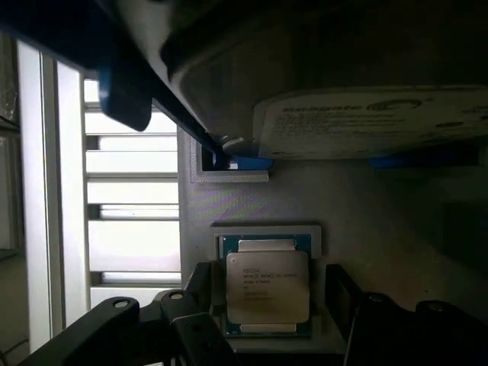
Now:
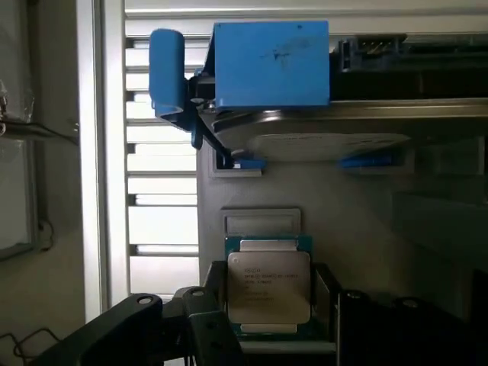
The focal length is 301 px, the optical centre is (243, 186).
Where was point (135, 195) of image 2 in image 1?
[98, 206]
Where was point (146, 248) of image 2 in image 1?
[114, 276]
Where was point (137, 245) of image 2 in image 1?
[102, 272]
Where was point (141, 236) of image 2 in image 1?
[107, 260]
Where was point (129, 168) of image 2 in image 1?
[88, 169]
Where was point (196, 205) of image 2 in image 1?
[178, 218]
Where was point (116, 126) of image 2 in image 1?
[70, 111]
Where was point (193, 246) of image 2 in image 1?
[172, 273]
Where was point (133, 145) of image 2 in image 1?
[95, 138]
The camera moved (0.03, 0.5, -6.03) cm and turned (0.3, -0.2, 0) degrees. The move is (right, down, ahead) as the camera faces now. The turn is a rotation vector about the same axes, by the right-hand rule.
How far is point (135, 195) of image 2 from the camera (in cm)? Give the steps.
In image 1: (98, 206)
Lens distortion: small
With the camera's turn undone = (98, 206) rotated by (-0.3, 0.2, 0) degrees = (99, 208)
Shift in x = 99 - 135 = -36 px
Pixels from centre = 99 - 243 = -144 px
Depth = (focal length · move right - pixels from centre · move ahead) / shift = (301 · 0.03 - (-144) · (-6.03)) / (-36) = (9.03 - 868.32) / (-36) = -859.29 / (-36) = 23.9 cm
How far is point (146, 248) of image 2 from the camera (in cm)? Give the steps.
In image 1: (114, 276)
Lens distortion: small
With the camera's turn undone = (114, 276) rotated by (-0.3, 0.2, 0) degrees = (115, 278)
Shift in x = 115 - 146 = -31 px
Pixels from centre = 115 - 243 = -128 px
Depth = (focal length · move right - pixels from centre · move ahead) / shift = (301 · 0.03 - (-128) · (-6.03)) / (-31) = (9.03 - 771.84) / (-31) = -762.81 / (-31) = 24.6 cm
